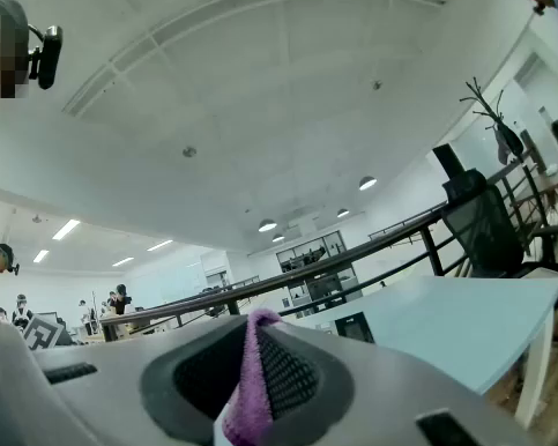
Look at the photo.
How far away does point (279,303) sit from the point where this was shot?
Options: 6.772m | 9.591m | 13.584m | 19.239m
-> 6.772m
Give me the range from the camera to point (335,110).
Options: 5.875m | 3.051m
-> 3.051m
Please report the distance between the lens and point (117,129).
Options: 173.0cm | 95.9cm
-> 173.0cm
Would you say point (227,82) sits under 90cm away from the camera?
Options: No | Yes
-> No
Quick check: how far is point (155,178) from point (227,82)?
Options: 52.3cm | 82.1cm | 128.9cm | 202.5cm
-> 202.5cm
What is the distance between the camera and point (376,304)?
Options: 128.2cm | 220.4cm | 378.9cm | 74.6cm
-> 74.6cm
